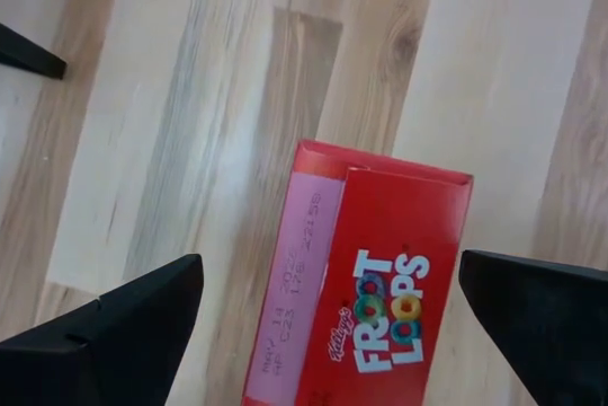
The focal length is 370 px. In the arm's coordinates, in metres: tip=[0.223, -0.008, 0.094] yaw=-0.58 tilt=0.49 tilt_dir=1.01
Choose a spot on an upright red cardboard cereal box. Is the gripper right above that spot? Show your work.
Upright red cardboard cereal box: at (367, 288)
Spot straight below the gripper: (330, 271)
Offset right in the image ≈ 0.011 m
Offset up in the image ≈ -0.005 m
Image right, in the arm's axes = (cos(yaw), sin(yaw)) = (cos(-0.58), sin(-0.58)) = (0.836, -0.548)
Image up, in the arm's axes = (-sin(yaw), cos(yaw)) = (0.548, 0.836)
Move = offset right · image right + offset up · image up = 0.011 · (0.836, -0.548) + (-0.005) · (0.548, 0.836) = (0.006, -0.010) m
Goal = tip + move = (0.223, -0.008) + (0.006, -0.010) = (0.229, -0.018) m
Length of the move = √(0.006² + (-0.010)²) = 0.012 m
Lined up (within 0.02 m)? 0.012 < 0.02, so yes
